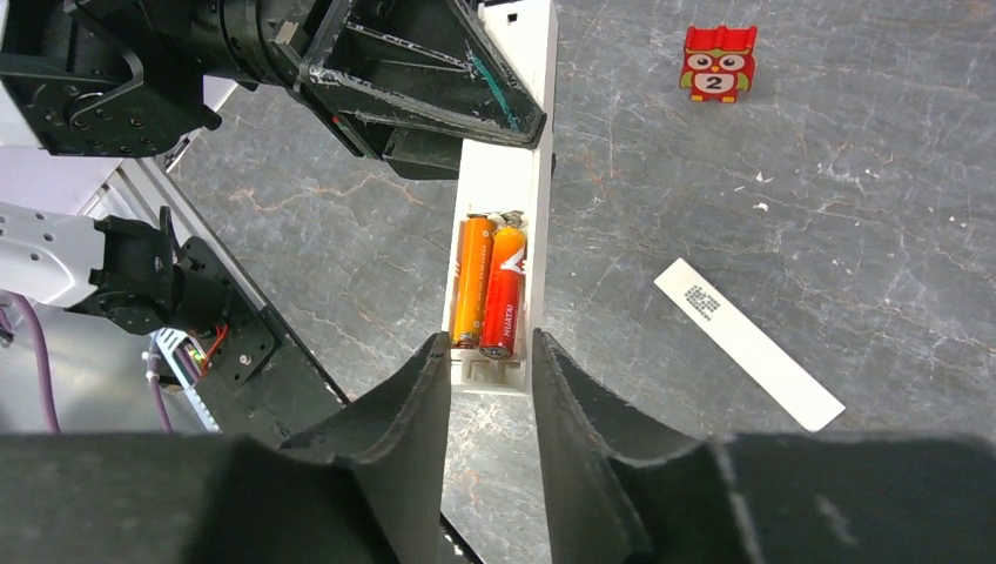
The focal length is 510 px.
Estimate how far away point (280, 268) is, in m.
0.54
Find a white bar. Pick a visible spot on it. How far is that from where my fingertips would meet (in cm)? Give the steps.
Where the fingertips would meet: at (490, 342), depth: about 14.9 cm
White bar: at (811, 404), depth: about 34.5 cm
Forward = object depth - fingertip depth = 34.5 - 14.9 = 19.6 cm
Right of the fingertips: about 21.8 cm
Down from the fingertips: about 6.6 cm
Total distance = sqrt(forward^2 + right^2 + down^2) = sqrt(19.6^2 + 21.8^2 + 6.6^2) = 30.0 cm
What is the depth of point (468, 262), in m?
0.17
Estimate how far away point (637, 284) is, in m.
0.41
